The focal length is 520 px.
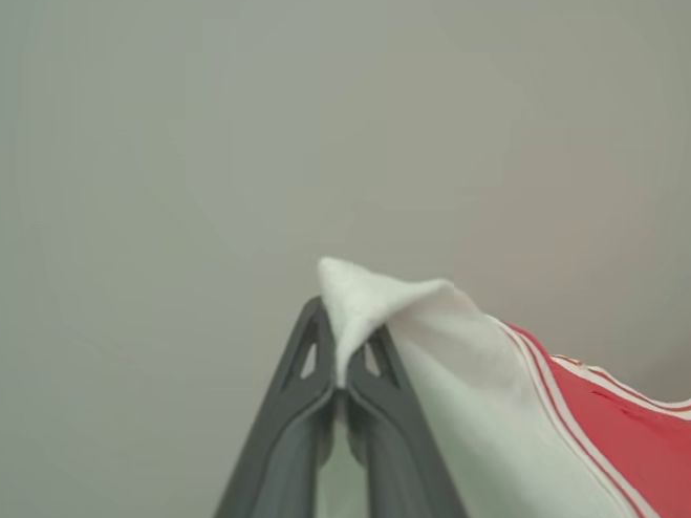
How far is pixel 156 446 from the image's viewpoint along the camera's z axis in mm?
299

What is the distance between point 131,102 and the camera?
10.43 inches

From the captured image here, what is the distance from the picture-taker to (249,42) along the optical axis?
0.272 metres

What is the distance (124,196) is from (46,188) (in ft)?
0.131

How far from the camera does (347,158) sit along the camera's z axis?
0.293 m

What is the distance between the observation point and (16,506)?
288 mm

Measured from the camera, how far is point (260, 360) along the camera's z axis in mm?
303

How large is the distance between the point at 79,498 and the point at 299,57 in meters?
0.290

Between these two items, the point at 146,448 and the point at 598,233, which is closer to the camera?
the point at 146,448

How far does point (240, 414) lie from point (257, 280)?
85 millimetres

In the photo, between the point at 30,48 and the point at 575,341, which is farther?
the point at 575,341

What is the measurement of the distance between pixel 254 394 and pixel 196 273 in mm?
82

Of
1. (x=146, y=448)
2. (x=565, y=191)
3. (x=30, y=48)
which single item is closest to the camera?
(x=30, y=48)

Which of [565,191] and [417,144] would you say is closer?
[417,144]

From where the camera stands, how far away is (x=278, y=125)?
11.12 inches

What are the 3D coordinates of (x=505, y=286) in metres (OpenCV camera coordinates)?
(0.101, 0.018, 0.328)

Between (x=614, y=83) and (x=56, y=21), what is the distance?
0.343 meters

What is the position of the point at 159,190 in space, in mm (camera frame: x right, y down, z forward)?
(-101, -38, 275)

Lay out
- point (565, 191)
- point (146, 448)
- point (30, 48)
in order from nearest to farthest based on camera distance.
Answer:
point (30, 48) < point (146, 448) < point (565, 191)

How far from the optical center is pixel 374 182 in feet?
0.981

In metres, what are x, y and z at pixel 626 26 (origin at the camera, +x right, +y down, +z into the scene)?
(0.186, -0.155, 0.351)

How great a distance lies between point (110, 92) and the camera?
0.262 m

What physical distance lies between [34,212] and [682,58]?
43.0cm
